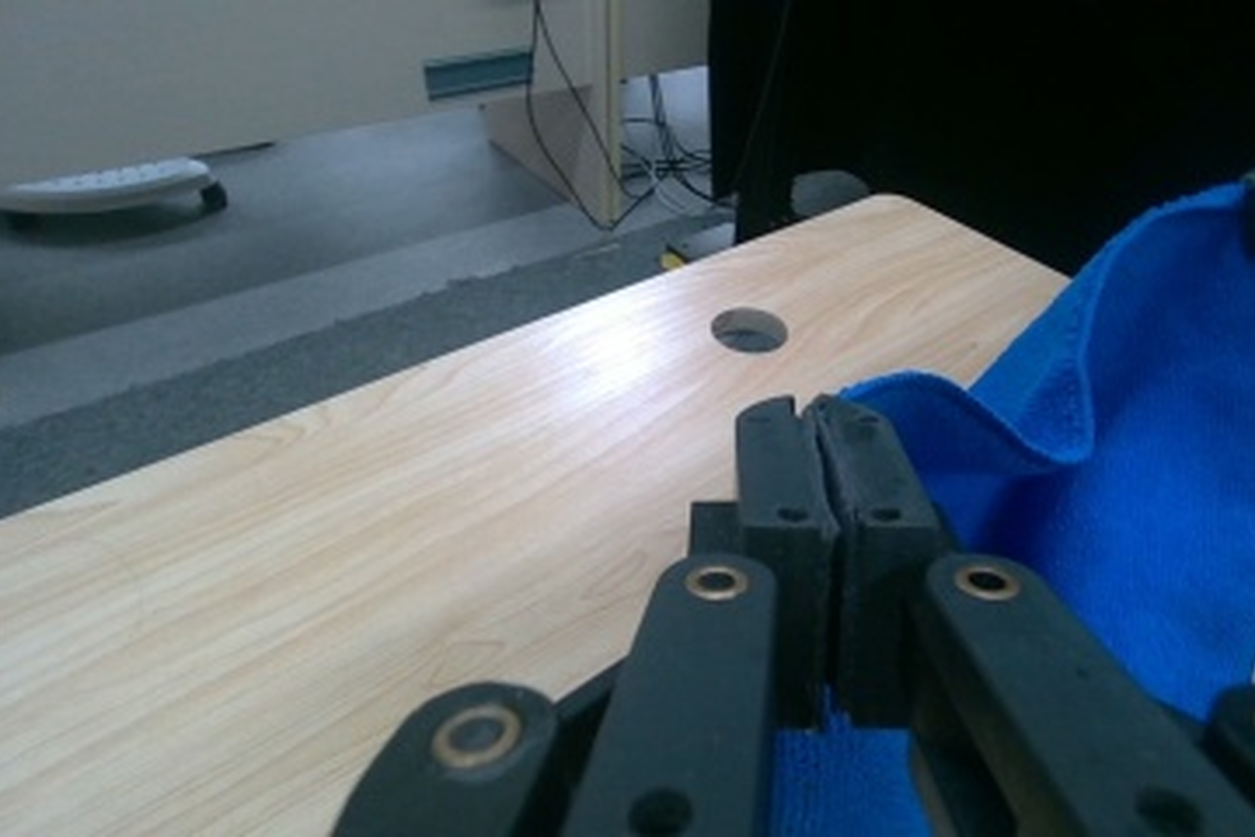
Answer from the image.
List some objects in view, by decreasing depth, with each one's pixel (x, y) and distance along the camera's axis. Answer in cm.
1. black cable: [681, 162], 195.8 cm
2. black cable: [775, 71], 142.1 cm

